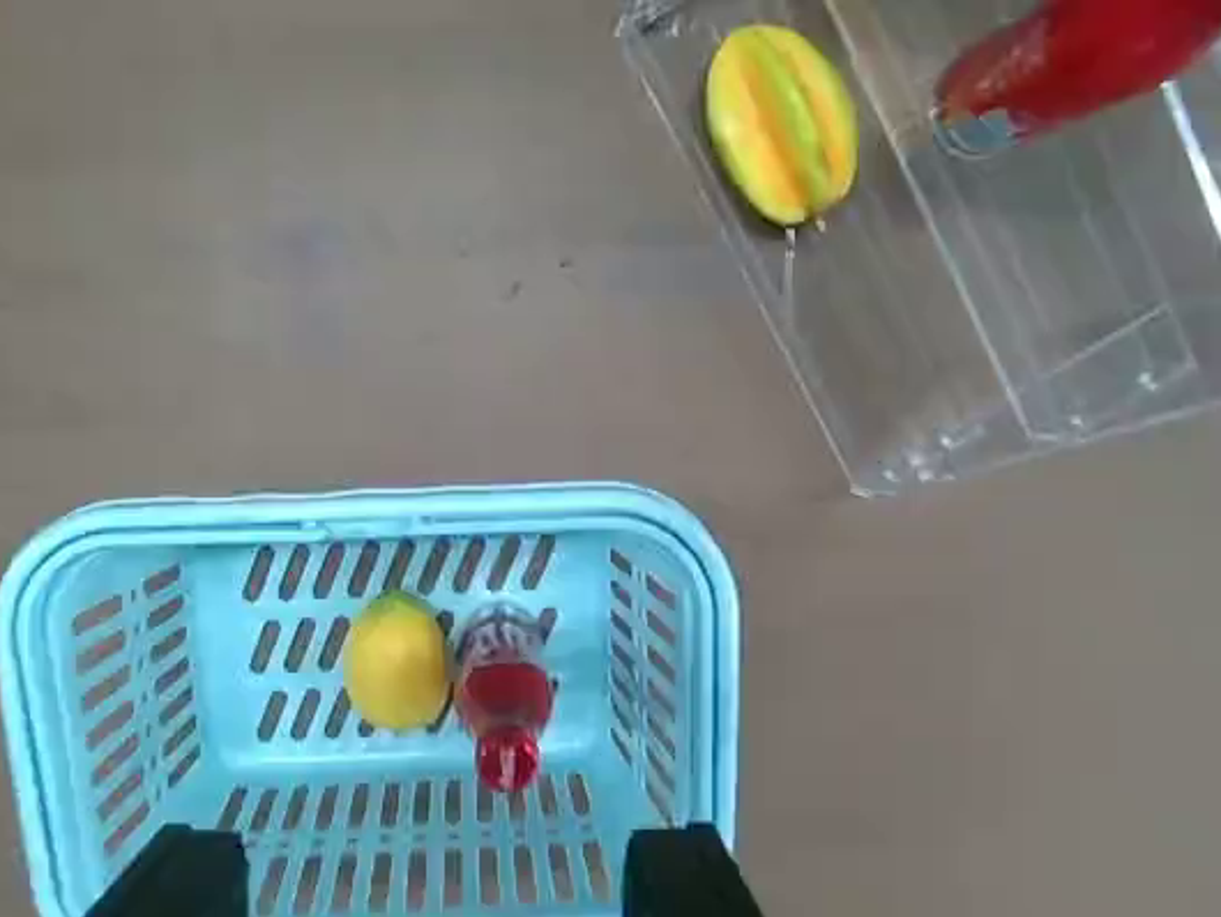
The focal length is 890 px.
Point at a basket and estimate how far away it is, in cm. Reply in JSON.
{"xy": [365, 717], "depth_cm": 53.1}
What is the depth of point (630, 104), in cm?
50.9
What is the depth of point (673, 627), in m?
0.43
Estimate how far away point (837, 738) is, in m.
0.59
